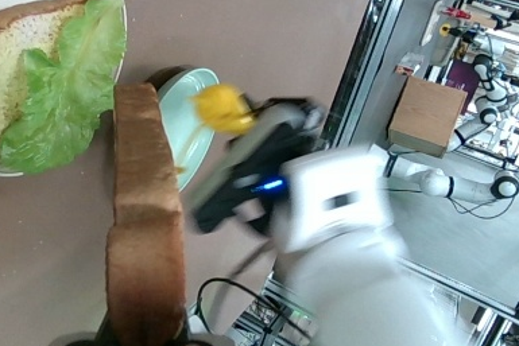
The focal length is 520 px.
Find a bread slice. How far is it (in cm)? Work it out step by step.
Location: (146, 288)
Edges: (107, 252), (182, 252)
Size in pixels = 182 - 107 = 75 px
Real size ~ 1.8 cm
Depth = focal length * real size / size in pixels = 520 * 1.8 / 75 = 12.5 cm
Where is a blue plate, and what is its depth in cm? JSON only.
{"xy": [188, 137], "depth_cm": 76.4}
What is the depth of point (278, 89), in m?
1.090
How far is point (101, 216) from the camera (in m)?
0.658
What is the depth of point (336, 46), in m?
1.383
